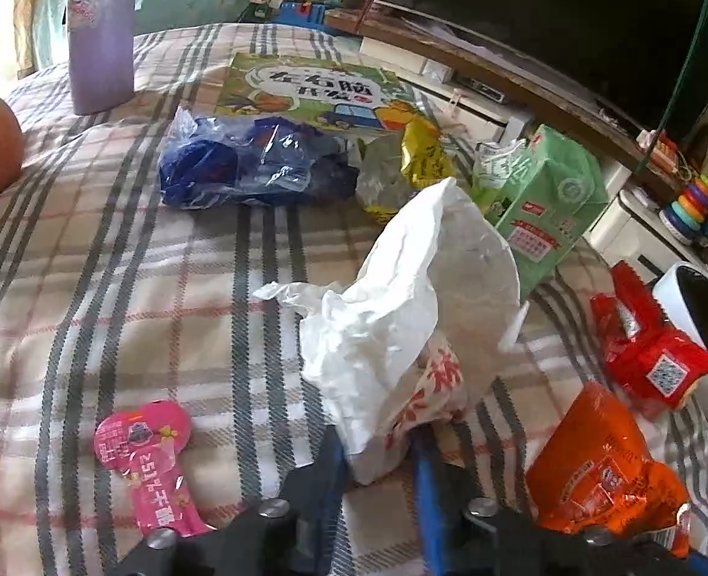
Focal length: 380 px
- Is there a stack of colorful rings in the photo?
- Yes, there is one near the right edge.
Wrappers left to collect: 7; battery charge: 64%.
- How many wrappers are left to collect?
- 7 wrappers
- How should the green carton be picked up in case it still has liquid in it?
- Grip it gently and keep it upright
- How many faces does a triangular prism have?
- Five faces
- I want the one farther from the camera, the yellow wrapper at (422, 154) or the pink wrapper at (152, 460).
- The yellow wrapper
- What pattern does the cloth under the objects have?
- A plaid pattern
